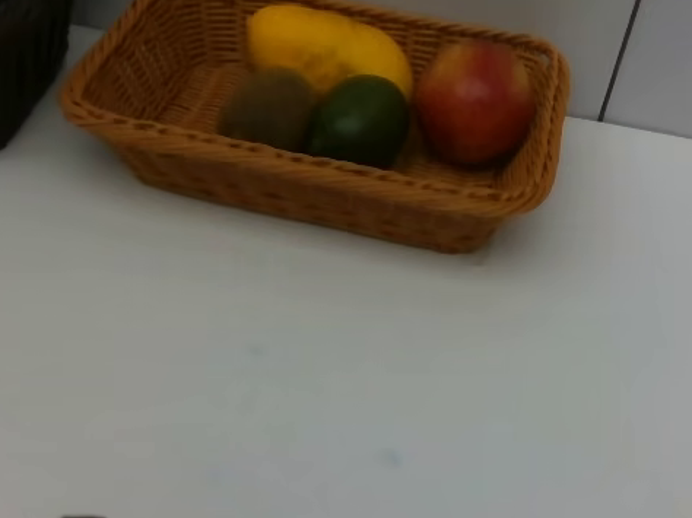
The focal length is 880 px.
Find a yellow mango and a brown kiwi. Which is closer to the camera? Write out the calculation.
Yellow mango: pixel (327, 47), depth ~ 60.5 cm
Brown kiwi: pixel (269, 110), depth ~ 54.6 cm
Depths: 54.6 < 60.5
Closer to the camera: brown kiwi
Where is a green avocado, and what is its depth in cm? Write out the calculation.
Position in the image: (359, 124)
Edges: (318, 110), (408, 127)
Apparent span = sqrt((408 - 318)**2 + (127 - 110)**2) = 92 px
Physical span ~ 5.9 cm
Depth = focal length * physical span / apparent span = 880 * 5.9 / 92 = 56.4 cm
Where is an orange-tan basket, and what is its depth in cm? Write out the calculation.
Position in the image: (149, 91)
Edges: (82, 60), (558, 159)
Apparent span = sqrt((558 - 82)**2 + (159 - 60)**2) = 486 px
Physical span ~ 30.2 cm
Depth = focal length * physical span / apparent span = 880 * 30.2 / 486 = 54.7 cm
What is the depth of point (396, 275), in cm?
54.6
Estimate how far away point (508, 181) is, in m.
0.575
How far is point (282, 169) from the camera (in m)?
0.502
